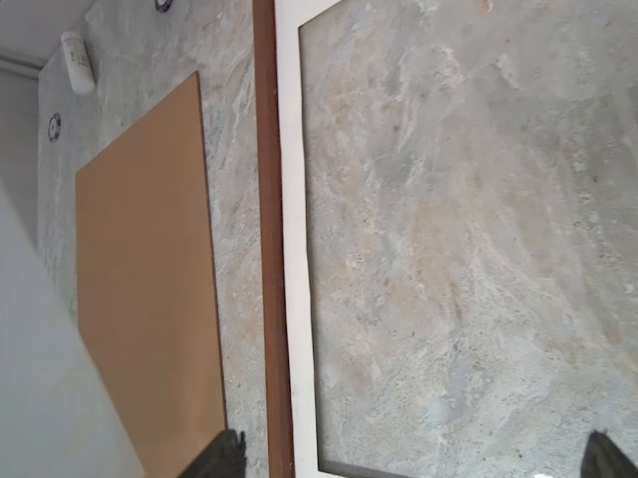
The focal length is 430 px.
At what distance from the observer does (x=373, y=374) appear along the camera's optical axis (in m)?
0.287

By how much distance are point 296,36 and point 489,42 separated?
17.2 cm

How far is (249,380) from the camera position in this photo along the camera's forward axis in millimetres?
383

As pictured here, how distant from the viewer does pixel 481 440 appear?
22.9 centimetres

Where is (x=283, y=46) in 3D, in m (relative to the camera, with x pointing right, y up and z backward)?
(-0.026, 0.147, -0.359)

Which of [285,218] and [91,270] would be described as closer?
[285,218]

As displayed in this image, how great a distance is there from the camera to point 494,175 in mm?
224

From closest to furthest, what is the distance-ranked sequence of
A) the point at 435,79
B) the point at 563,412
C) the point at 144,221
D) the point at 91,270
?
1. the point at 563,412
2. the point at 435,79
3. the point at 144,221
4. the point at 91,270

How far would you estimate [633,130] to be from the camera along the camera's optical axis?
0.565 ft

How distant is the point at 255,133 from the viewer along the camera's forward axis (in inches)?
15.32

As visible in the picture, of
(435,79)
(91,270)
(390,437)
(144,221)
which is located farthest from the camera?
(91,270)

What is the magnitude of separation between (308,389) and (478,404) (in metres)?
0.134

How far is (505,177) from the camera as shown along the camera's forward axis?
0.720ft

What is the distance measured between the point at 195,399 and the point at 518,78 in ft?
1.242

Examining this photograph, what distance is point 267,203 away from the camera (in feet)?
1.156

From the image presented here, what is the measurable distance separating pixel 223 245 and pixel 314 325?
13.0 cm

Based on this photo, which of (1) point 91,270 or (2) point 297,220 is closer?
(2) point 297,220

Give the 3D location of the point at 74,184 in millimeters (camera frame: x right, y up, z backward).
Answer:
(-323, 75, -689)

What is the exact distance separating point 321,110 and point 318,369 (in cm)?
17.9

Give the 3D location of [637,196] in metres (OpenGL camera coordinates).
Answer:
(0.146, 0.017, -0.171)

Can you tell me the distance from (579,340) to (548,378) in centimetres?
2.4

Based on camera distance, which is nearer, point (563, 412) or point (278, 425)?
point (563, 412)

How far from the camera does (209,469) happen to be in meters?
0.089
